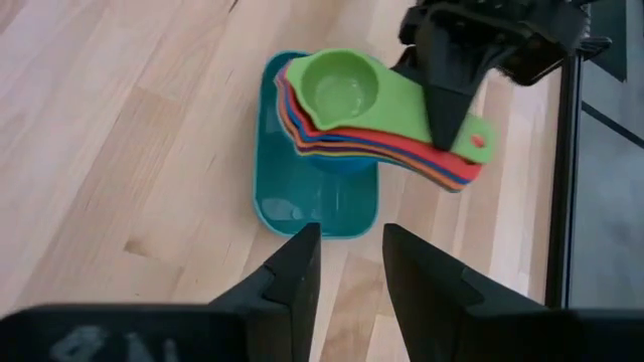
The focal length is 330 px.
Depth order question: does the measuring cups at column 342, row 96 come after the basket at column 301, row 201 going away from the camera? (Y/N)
N.
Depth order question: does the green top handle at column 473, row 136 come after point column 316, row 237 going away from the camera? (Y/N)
Y.
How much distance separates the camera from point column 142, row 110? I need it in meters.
0.274
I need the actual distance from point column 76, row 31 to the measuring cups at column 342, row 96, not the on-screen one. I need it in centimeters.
23.3
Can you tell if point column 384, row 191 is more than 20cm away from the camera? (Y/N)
Y.
